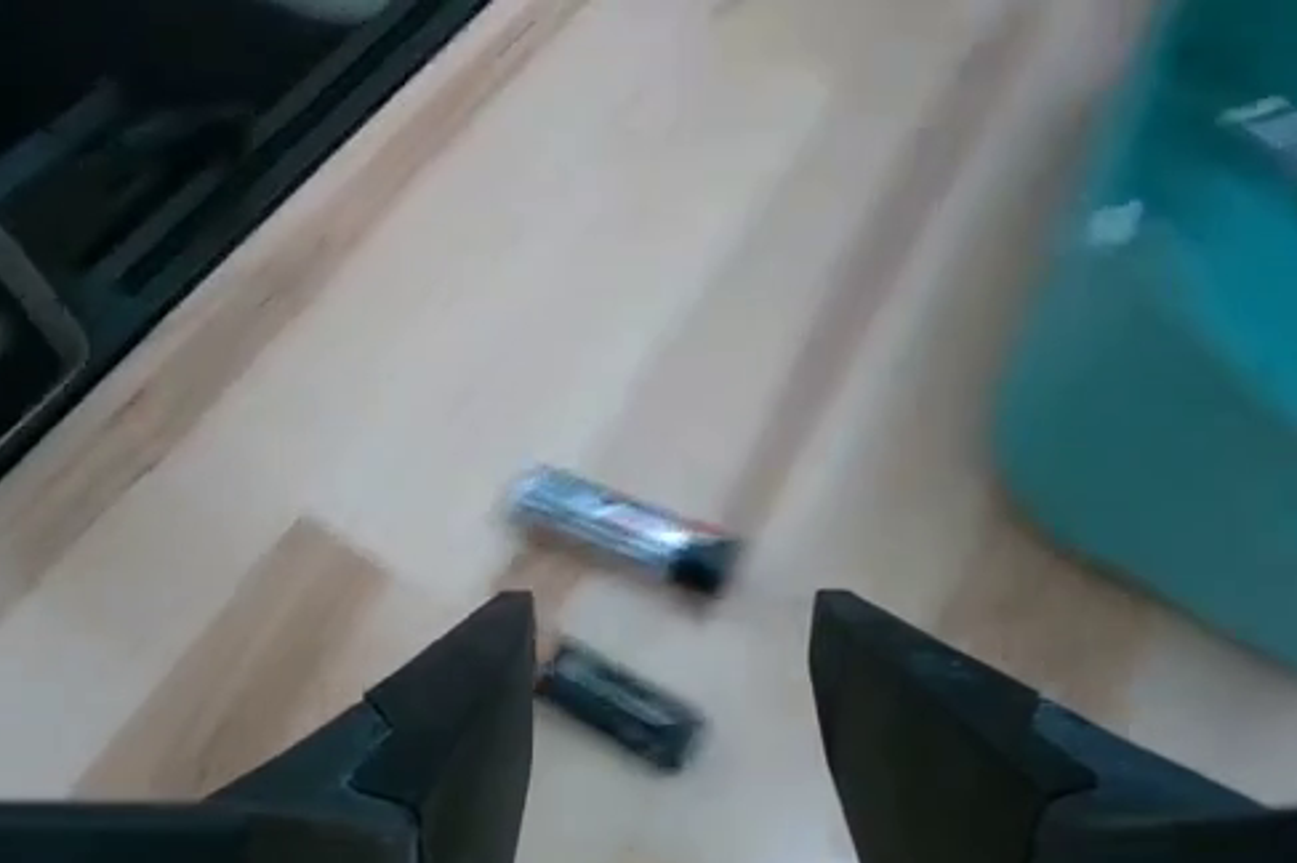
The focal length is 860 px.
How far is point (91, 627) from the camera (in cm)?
17.1
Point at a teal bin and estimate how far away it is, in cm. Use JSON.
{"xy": [1194, 464], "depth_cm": 15.5}
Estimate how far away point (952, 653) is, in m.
0.084
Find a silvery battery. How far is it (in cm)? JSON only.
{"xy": [571, 507], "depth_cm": 18.2}
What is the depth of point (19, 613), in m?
0.170
